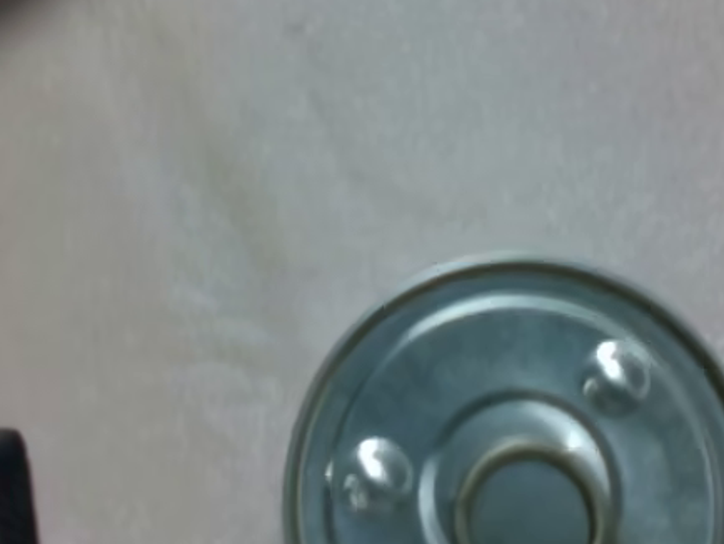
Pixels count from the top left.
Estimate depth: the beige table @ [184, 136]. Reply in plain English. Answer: 177 mm or so.
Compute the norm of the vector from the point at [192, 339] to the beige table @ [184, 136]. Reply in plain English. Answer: Somewhere around 36 mm.
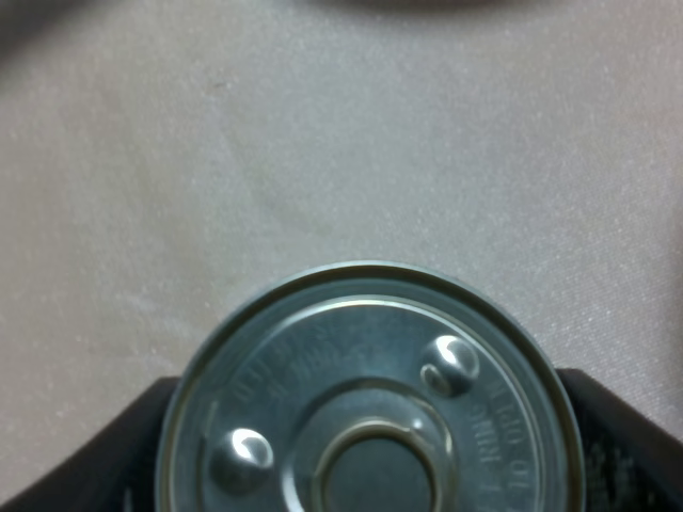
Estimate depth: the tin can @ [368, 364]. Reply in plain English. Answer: 92 mm or so.
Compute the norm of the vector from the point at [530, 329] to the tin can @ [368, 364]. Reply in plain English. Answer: Somewhere around 59 mm.
